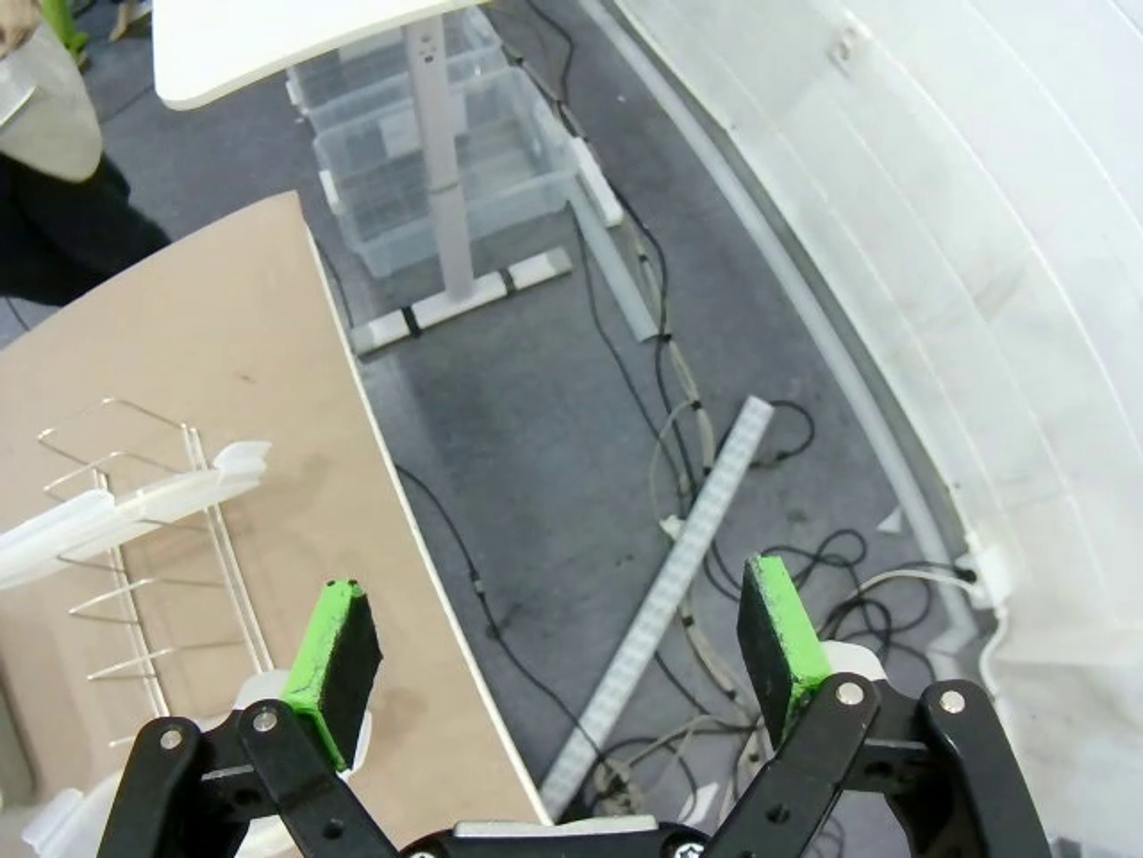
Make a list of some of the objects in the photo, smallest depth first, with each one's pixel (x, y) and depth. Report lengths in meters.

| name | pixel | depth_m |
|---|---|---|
| white wire dish rack | [138, 555] | 0.370 |
| white table | [206, 50] | 0.489 |
| white power strip | [677, 572] | 1.283 |
| clear plastic storage box | [517, 165] | 1.424 |
| clear plastic storage box | [343, 84] | 1.447 |

